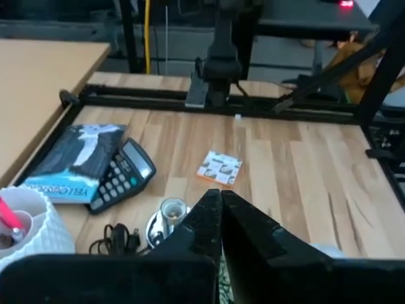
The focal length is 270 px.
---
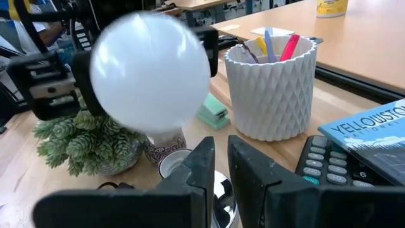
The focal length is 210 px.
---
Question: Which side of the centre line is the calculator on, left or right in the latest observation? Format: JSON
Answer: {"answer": "right"}

